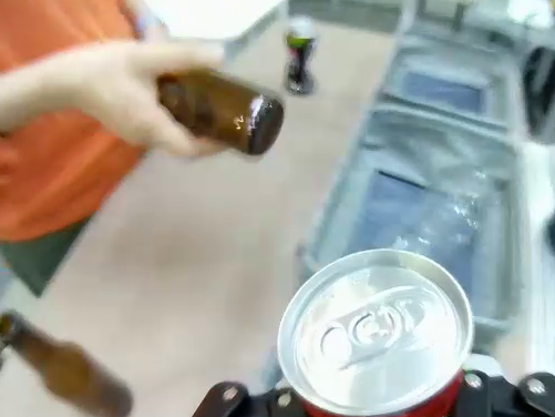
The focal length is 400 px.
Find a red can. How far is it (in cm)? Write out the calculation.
Position in the image: (376, 333)
Endpoints: (300, 396), (463, 293)
Size in pixels = sqrt((463 - 300)**2 + (396 - 293)**2) = 193 px
Actual size ~ 4.8 cm
Distance from the camera = focal length * actual size / size in pixels = 400 * 4.8 / 193 = 9.9 cm
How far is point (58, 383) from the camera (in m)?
0.248
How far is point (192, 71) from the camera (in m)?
0.269
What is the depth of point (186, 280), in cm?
45.1
